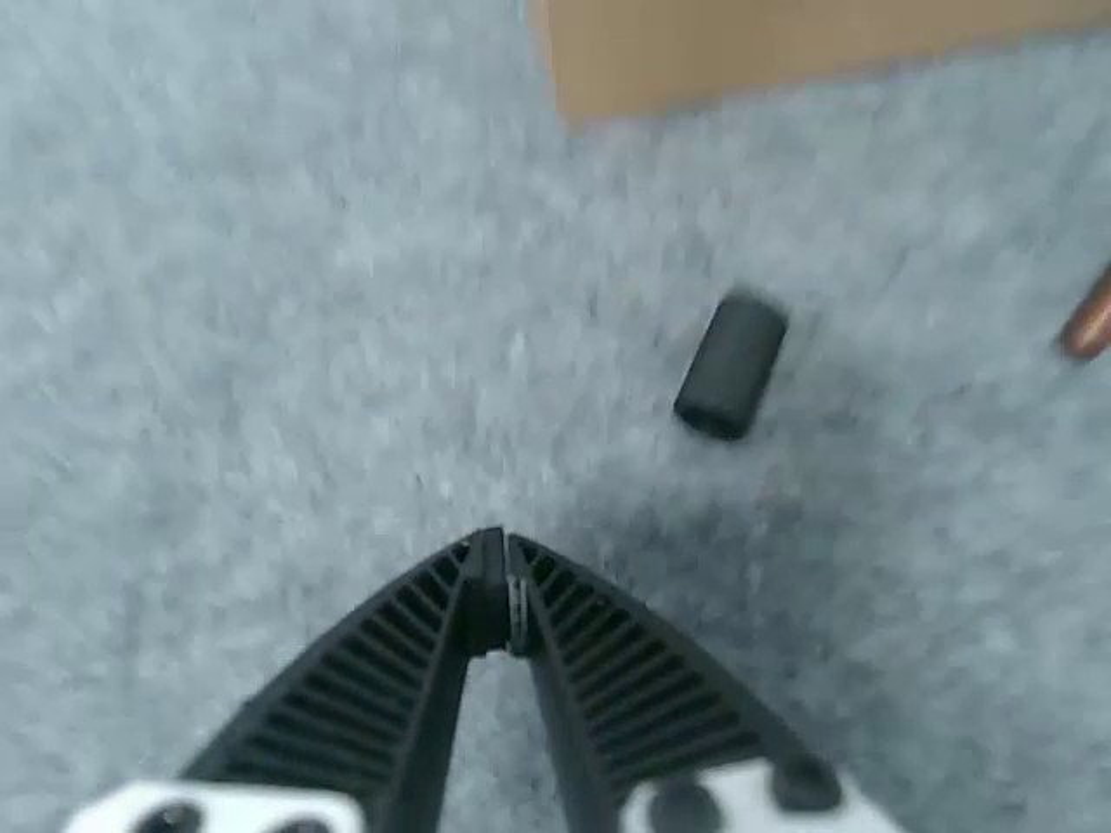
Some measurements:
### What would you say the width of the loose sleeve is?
18 millimetres

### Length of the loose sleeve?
35 millimetres

